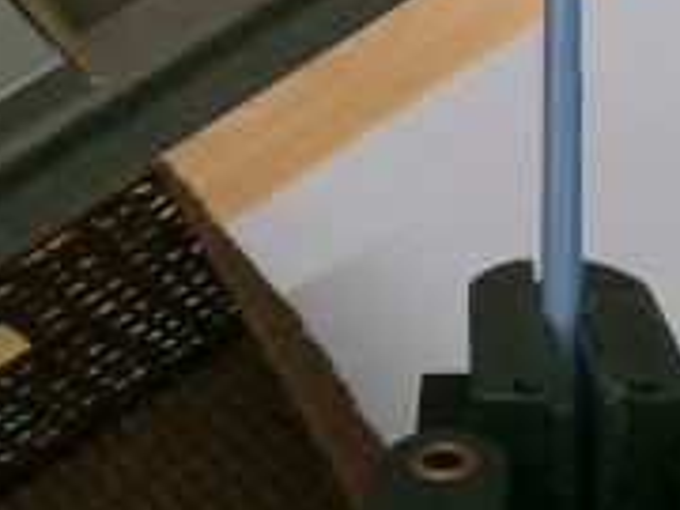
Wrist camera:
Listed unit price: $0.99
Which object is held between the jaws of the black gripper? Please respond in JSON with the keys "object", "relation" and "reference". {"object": "blue rod", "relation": "between", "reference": "black gripper jaws"}
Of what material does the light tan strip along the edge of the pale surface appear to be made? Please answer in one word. Wood
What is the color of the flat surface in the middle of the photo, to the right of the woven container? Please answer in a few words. White or light grey
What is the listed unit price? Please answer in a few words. $0.99 per unit
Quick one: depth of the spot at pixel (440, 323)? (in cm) I'd say 39.3 cm.
